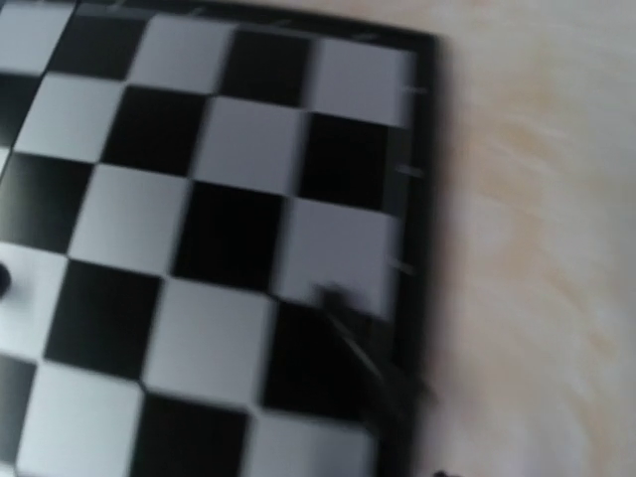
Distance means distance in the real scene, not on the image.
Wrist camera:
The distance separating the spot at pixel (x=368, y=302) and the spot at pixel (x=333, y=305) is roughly 1.0 cm.
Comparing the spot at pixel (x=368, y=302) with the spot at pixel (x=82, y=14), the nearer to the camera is the spot at pixel (x=368, y=302).
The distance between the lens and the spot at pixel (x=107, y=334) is 13.6 cm.
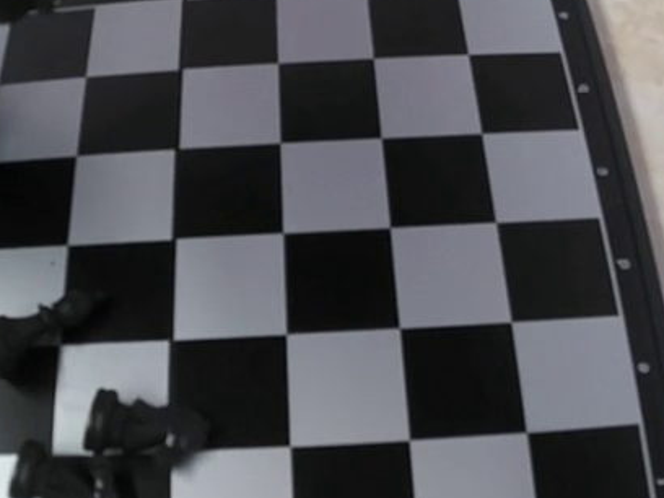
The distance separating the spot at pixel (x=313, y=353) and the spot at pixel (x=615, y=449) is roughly 8.6 cm.
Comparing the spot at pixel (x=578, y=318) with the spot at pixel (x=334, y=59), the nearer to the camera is the spot at pixel (x=578, y=318).
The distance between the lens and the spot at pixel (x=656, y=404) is 21.9 cm.
